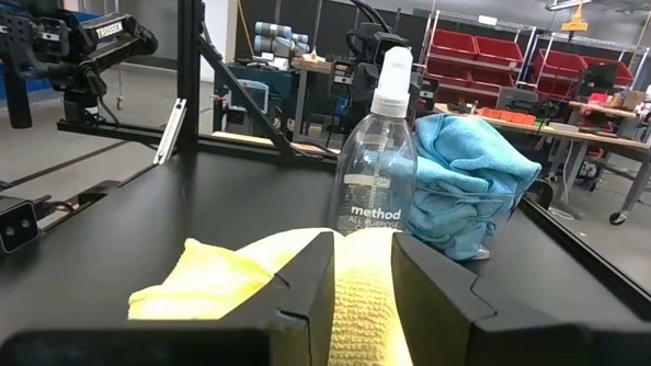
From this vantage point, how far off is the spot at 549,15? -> 4.58 meters
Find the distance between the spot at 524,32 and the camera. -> 4.44 meters
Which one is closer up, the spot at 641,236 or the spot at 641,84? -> the spot at 641,236
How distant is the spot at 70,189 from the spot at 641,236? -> 4.45 meters
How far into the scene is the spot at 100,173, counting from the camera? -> 2.64 meters
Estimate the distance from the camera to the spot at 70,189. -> 2.33 meters
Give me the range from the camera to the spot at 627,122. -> 3.26 meters
